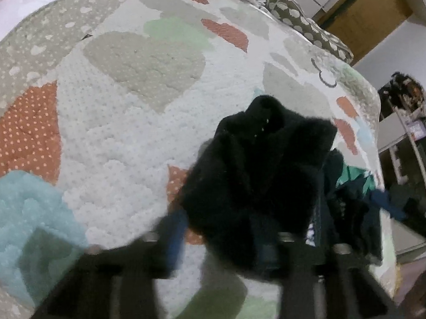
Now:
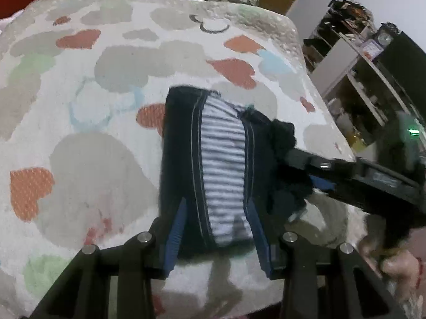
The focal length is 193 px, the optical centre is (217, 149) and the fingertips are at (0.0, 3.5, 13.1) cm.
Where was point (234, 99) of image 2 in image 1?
[348, 161]
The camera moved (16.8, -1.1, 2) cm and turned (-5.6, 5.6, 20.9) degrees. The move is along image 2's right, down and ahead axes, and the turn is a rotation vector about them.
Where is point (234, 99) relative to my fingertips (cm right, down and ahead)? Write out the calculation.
In image 1: (348, 161)
Lens distortion: too large to triangulate
Depth: about 28.2 cm
Right of the camera = (x - centre x) * depth / focal length = (234 - 217) * 28.2 / 193 = 2.5 cm
Down from the camera = (y - centre y) * depth / focal length = (99 - 149) * 28.2 / 193 = -7.3 cm
From the fingertips = (right, down, depth) - fingertips = (2.5, -7.3, 28.2) - (0.0, 3.5, 13.1) = (2.5, -10.8, 15.1) cm
Is that point where the fingertips would close? no
